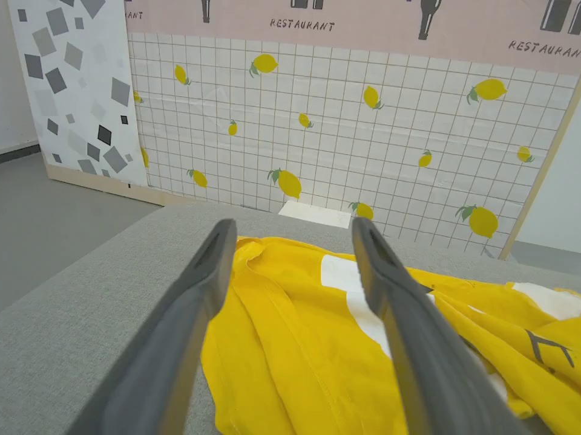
> What is the depth value of the garment at (288, 338)?
About 25.4 centimetres
> Is the spot at (164, 312) at a shallower depth than the lemon-patterned tiled board at (350, 120)?
Yes
> Which is further off, the spot at (486, 316) or the spot at (172, 48)?
The spot at (172, 48)
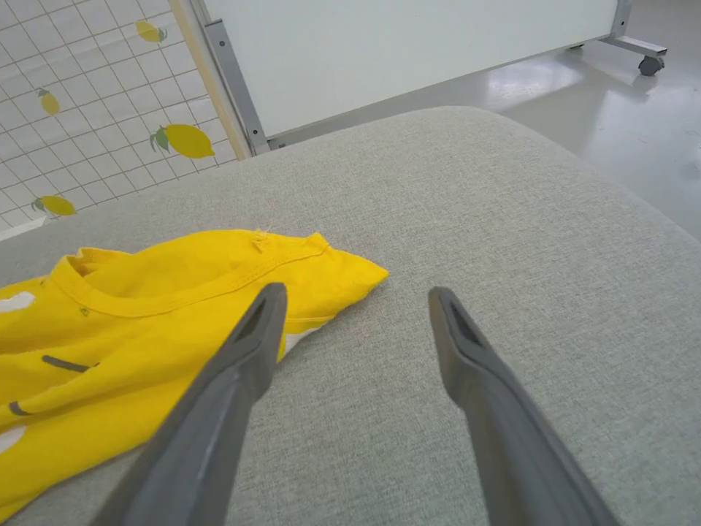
> What is the depth value of the spot at (563, 19)?
About 99.7 centimetres
> Is the spot at (149, 126) at a shallower depth than the spot at (117, 263)?
No
> Which is further off, the spot at (609, 266) or the spot at (380, 116)?
The spot at (380, 116)
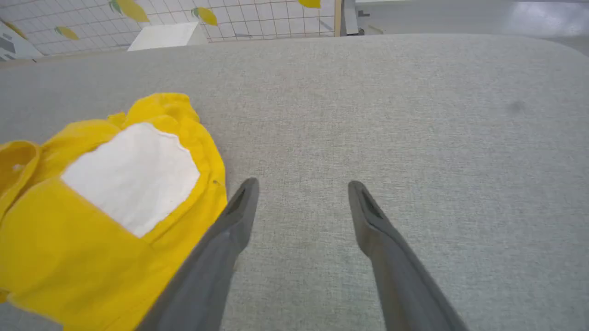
> What is the depth value of the spot at (302, 223)?
About 17.2 centimetres
> Is the spot at (447, 186) at a shallower depth than the T-shirt at (106, 220)?
No
> Which is further off, the spot at (439, 259) or the spot at (449, 85)?
The spot at (449, 85)
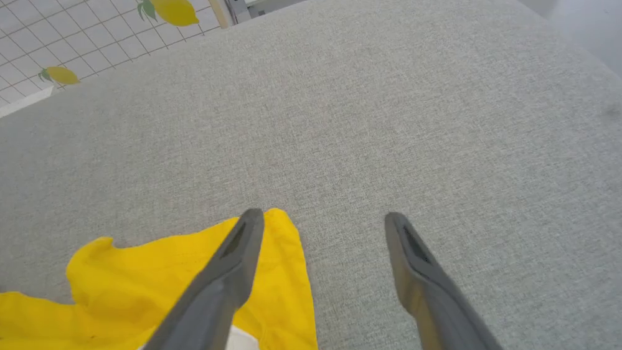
> What is the depth value of the spot at (132, 21)?
About 70.1 centimetres
> Is the spot at (378, 85) at a shallower depth than the spot at (616, 338)?
No
> Which is further off, the spot at (141, 22) or the spot at (495, 20)?
The spot at (141, 22)
